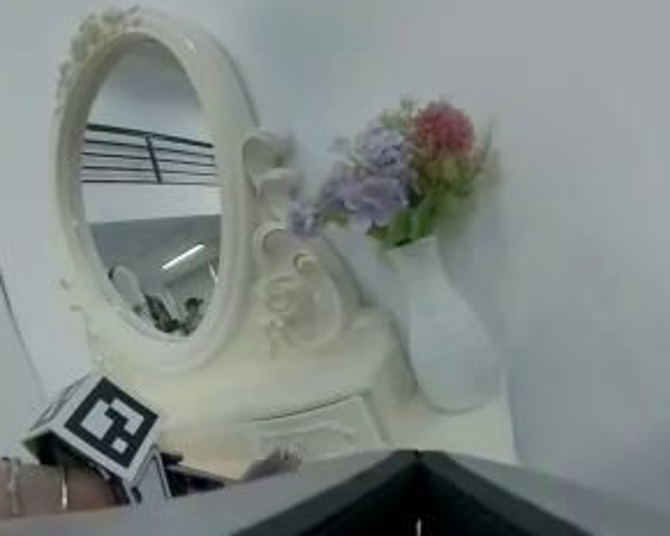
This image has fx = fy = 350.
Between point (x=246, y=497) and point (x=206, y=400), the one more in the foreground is point (x=246, y=497).
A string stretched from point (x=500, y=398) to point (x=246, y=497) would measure 36cm.
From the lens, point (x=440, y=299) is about 37cm away.
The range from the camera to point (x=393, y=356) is 42cm.
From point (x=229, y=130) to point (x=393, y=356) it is 39cm.
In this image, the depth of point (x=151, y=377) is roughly 68cm.
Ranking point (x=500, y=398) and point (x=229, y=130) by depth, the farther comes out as point (x=229, y=130).
